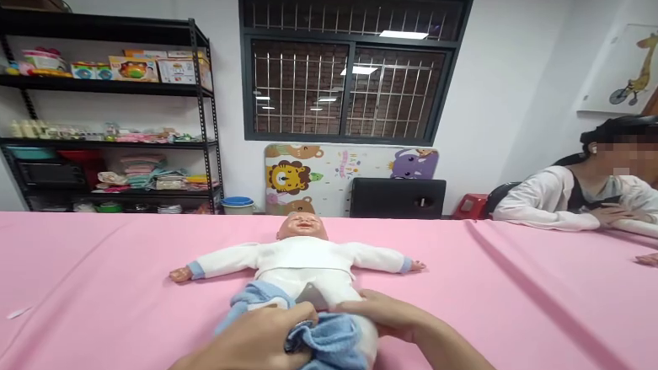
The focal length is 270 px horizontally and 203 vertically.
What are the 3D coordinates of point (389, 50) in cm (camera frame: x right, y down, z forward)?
(50.0, -148.6, 257.6)

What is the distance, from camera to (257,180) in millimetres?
2308

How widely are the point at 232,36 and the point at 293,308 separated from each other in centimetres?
253.2

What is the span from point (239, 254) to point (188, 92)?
191.5 cm

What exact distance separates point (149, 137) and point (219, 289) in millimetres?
2113

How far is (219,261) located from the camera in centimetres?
47.1

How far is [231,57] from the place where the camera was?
215.6 centimetres

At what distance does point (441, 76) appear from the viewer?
248.1 centimetres

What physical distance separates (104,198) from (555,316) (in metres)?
2.951

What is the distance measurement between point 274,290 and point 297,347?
10.5 centimetres

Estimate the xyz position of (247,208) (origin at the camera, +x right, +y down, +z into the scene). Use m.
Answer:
(-0.720, 0.279, 2.321)

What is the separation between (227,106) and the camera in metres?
2.224

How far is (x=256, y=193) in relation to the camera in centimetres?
233.6

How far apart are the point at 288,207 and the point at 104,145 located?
160.7cm

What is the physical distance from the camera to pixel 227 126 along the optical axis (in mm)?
2231

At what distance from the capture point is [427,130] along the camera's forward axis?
2.660m

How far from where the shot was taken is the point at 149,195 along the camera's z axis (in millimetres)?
2186

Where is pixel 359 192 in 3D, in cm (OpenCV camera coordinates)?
(26.7, 9.5, 244.8)
